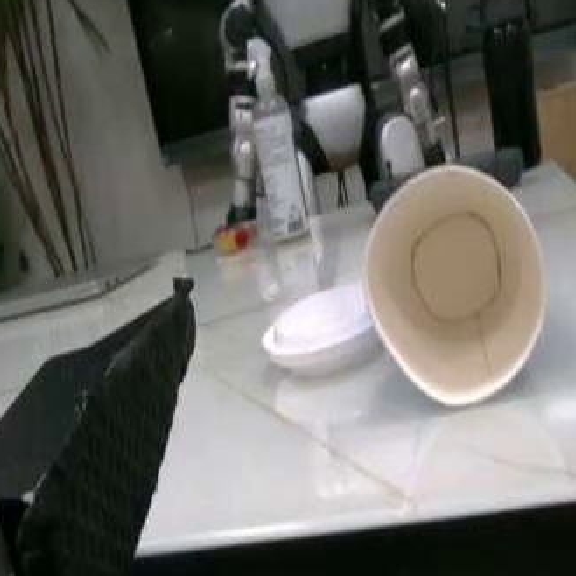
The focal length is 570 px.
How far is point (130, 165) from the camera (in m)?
2.852
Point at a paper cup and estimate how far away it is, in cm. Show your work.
Position in the image: (457, 205)
Opposite edges: (371, 313), (541, 257)
Apparent size = √((541 − 371)² + (313 − 257)²) = 179 px
Physical size ≈ 8.7 cm
Depth = focal length × physical size / apparent size = 570 × 8.7 / 179 = 27.7 cm
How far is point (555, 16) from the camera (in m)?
2.308
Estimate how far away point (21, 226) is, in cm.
304.7
